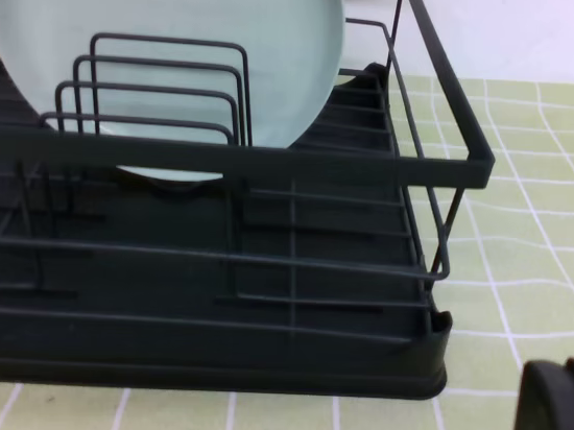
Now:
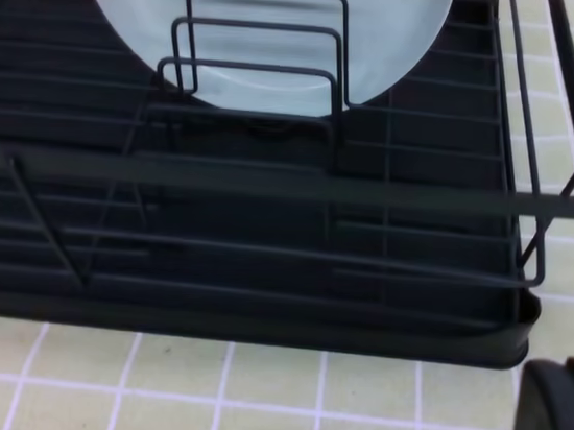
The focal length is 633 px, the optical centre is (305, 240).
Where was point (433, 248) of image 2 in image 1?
[343, 288]
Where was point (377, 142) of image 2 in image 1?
[283, 203]
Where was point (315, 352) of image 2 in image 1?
[222, 393]
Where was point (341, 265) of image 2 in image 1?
[249, 306]
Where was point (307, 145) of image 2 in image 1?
[213, 206]
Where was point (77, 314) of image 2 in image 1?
out of view
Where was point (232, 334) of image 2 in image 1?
[127, 377]
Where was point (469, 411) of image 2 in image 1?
out of view
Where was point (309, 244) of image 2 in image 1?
[215, 290]
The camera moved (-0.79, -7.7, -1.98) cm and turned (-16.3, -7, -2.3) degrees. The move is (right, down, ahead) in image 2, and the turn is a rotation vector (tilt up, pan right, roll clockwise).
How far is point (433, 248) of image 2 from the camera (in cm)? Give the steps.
Match in image 1: (343, 288)
Lens distortion: small
With the camera's turn undone = (343, 288) rotated by (16.3, 7, 2.3) degrees = (425, 108)
Disparity in y = 108 − 248 = -140 px
Pixels from centre = 108 − 240 = -132 px
Depth = (focal length × move down − pixels from centre × move ahead) ÷ disparity = (633 × (-7.7) − (-132) × (-1.98)) ÷ (-140) = (-4874.1 − 261.36) ÷ (-140) = -5135.46 ÷ (-140) = 36.7 cm
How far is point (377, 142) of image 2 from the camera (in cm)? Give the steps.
Match in image 1: (283, 203)
Lens distortion: small
With the camera's turn undone = (283, 203) rotated by (16.3, 7, 2.3) degrees = (367, 14)
Disparity in y = 14 − 142 = -128 px
Pixels from centre = 14 − 240 = -226 px
Depth = (focal length × move down − pixels from centre × move ahead) ÷ disparity = (633 × (-7.7) − (-226) × (-1.98)) ÷ (-128) = (-4874.1 − 447.48) ÷ (-128) = -5321.58 ÷ (-128) = 41.6 cm
